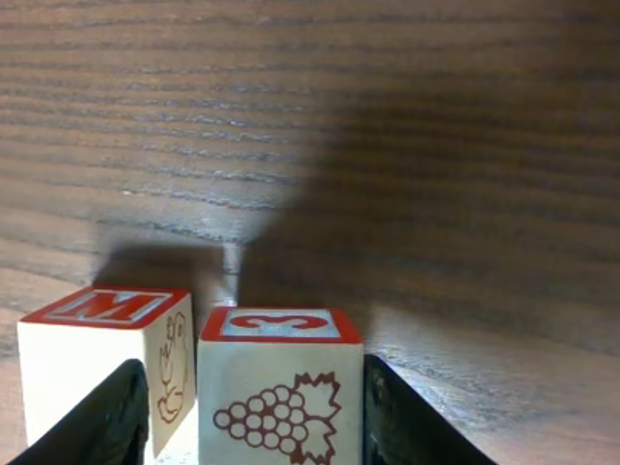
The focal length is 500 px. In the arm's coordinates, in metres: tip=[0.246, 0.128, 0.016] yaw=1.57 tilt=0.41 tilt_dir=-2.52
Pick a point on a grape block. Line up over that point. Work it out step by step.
Grape block: pixel (271, 404)
Spot straight below the gripper: (242, 401)
Error right in the image ≈ 0.007 m
Error up in the image ≈ 0.003 m
Image right, in the arm's axes = (cos(yaw), sin(yaw)) = (cos(1.57), sin(1.57)) = (0.001, 1.000)
Image up, in the arm's axes = (-sin(yaw), cos(yaw)) = (-1.000, 0.001)
Move = error right × image right + error up × image up = 0.007 × (0.001, 1.000) + 0.003 × (-1.000, 0.001) = (-0.003, 0.007) m
Target = tip + move = (0.246, 0.128) + (-0.003, 0.007) = (0.243, 0.135) m
Distance to move = √((-0.003)² + 0.007²) = 0.008 m
Already lined up (within 0.02 m)? 0.008 < 0.02, so yes
